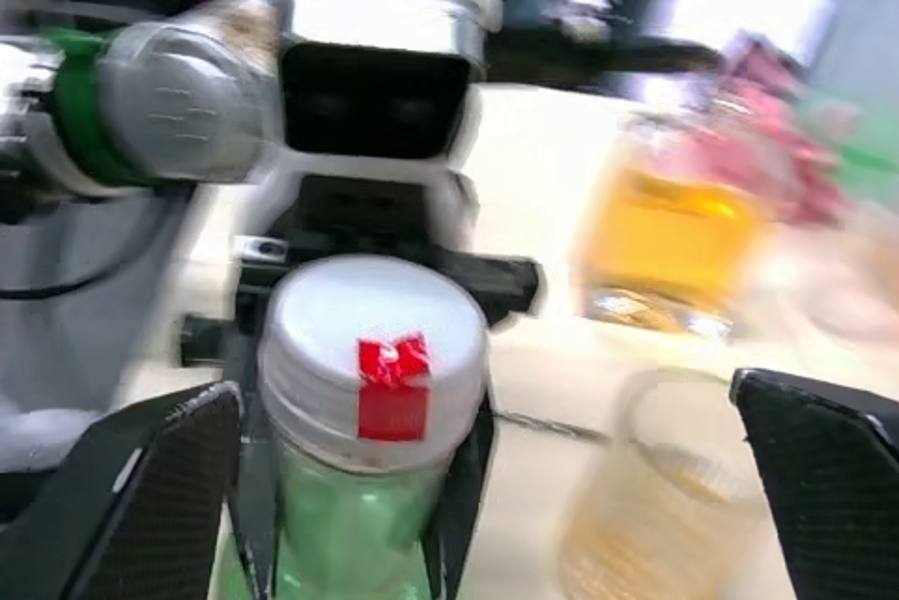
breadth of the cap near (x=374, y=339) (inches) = 1.4
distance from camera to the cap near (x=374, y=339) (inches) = 4.4
